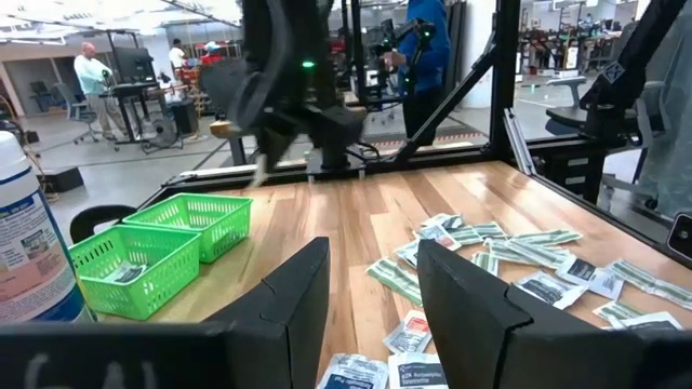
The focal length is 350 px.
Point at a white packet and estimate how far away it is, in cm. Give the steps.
Position in the image: (354, 372)
Edge pixels: (325, 371), (387, 371)
Size in the image = 387 - 325 = 62 px
Real size ~ 5.2 cm
Distance = focal length * real size / size in the image = 350 * 5.2 / 62 = 29.4 cm
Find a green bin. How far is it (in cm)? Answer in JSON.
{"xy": [178, 209], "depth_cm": 58.3}
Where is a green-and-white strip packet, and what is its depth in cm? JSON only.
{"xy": [390, 275], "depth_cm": 41.5}
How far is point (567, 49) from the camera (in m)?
4.205
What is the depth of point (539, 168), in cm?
79.1
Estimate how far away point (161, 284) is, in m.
0.389
